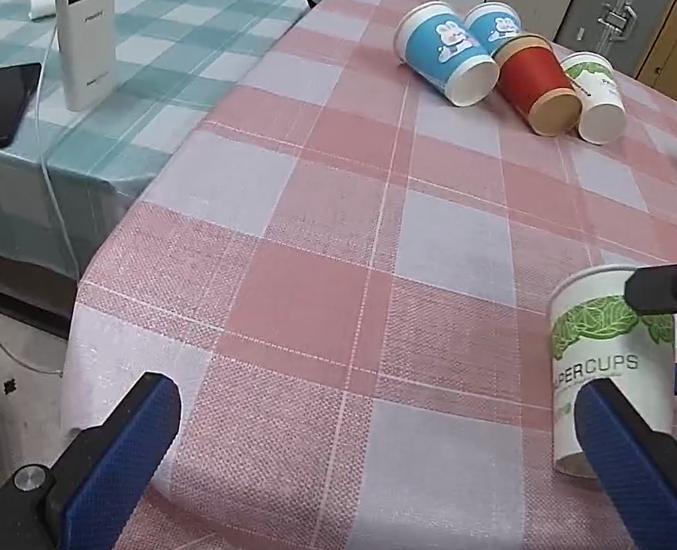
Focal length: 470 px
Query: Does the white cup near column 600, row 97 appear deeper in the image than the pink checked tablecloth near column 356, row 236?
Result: yes
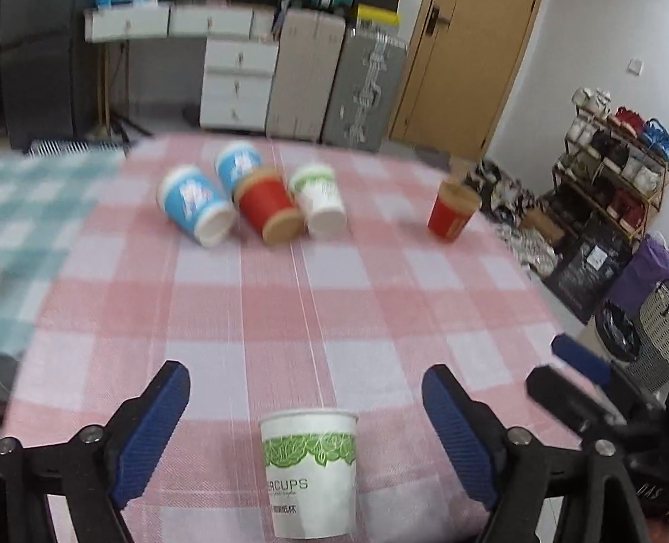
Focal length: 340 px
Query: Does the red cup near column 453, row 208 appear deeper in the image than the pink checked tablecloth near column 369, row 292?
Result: yes
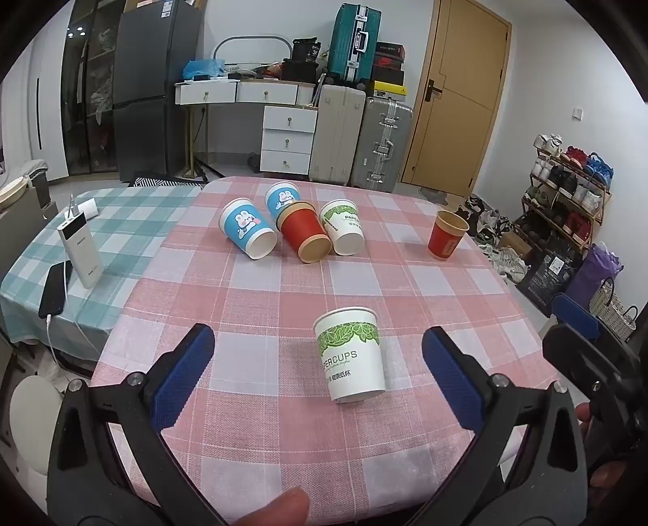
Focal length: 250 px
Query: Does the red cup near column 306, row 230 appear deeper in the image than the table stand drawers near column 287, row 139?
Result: no
